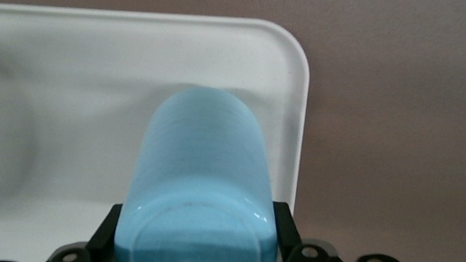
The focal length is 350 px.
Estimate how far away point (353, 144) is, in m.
0.224
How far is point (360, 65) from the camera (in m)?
0.213
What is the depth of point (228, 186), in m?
0.122
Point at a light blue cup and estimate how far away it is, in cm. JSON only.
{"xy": [195, 236], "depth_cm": 11.8}
